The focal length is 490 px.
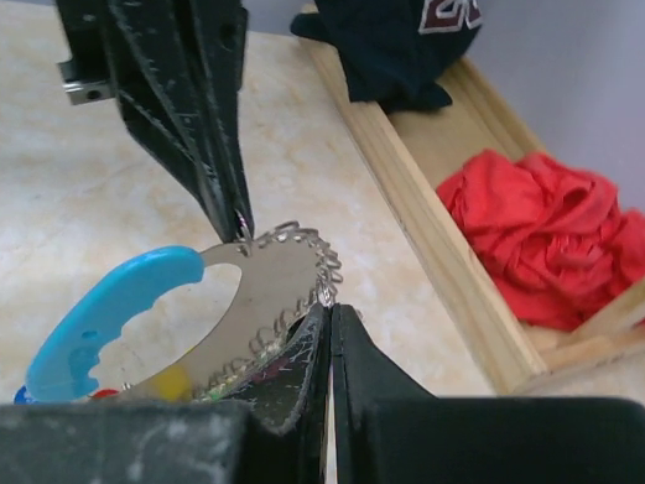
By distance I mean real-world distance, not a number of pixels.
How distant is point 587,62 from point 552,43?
6.4 cm

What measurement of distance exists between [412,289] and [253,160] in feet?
0.690

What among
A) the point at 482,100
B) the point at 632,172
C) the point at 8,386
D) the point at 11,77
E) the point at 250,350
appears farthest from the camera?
the point at 482,100

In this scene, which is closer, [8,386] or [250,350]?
[250,350]

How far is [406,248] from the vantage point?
490 mm

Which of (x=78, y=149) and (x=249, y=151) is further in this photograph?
(x=249, y=151)

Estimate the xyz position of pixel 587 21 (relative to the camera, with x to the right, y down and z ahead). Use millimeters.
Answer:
(324, -270, 576)

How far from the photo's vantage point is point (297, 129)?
569 millimetres

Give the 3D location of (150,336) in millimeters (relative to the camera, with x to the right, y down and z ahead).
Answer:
(-123, 68, 353)

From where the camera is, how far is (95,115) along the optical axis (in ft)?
1.595

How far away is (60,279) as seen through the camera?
36.3cm

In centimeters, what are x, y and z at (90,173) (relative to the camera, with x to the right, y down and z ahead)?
(-20.3, -6.0, 43.7)

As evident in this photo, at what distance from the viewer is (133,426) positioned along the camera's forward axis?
33mm

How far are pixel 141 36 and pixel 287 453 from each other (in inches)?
6.43

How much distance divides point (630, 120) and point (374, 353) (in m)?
0.579

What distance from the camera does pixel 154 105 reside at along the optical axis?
0.207m

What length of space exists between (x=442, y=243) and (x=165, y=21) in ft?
1.091

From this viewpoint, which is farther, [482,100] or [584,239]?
[482,100]

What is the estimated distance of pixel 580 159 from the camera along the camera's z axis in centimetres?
60.3

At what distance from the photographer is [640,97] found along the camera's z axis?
0.526 metres

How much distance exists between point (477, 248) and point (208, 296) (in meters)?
0.247

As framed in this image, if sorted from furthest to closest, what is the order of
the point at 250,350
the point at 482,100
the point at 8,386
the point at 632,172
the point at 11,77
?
the point at 482,100 > the point at 632,172 > the point at 11,77 > the point at 8,386 > the point at 250,350

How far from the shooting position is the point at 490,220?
1.470 feet
